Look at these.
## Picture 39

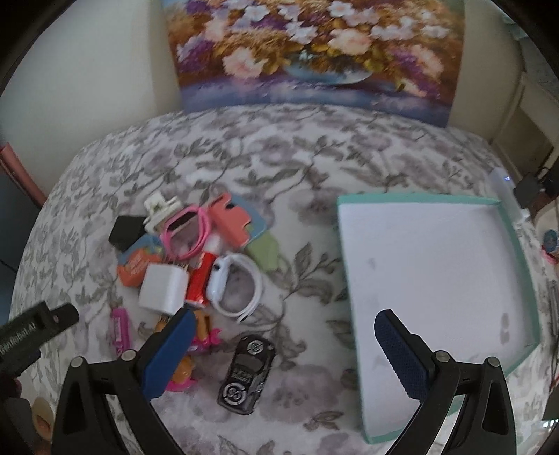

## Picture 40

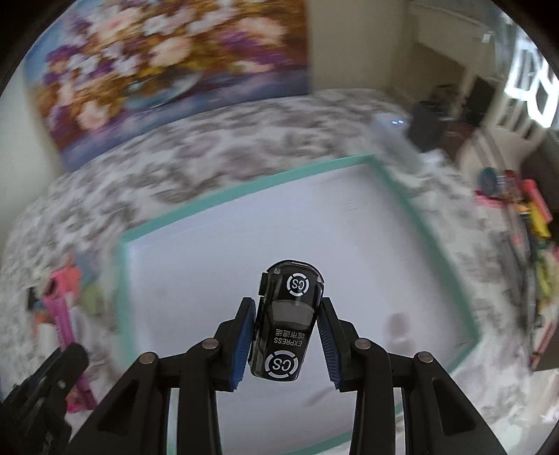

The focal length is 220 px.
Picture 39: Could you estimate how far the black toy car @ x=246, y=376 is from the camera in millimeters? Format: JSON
{"value_mm": 141}
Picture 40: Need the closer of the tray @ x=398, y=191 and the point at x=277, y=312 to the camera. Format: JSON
{"value": "point at x=277, y=312"}
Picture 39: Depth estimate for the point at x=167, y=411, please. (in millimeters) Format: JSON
{"value_mm": 143}
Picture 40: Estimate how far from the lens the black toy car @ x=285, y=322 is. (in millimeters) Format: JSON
{"value_mm": 98}
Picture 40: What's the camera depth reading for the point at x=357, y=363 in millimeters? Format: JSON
{"value_mm": 70}
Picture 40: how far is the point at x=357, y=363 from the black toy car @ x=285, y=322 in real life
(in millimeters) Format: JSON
{"value_mm": 40}
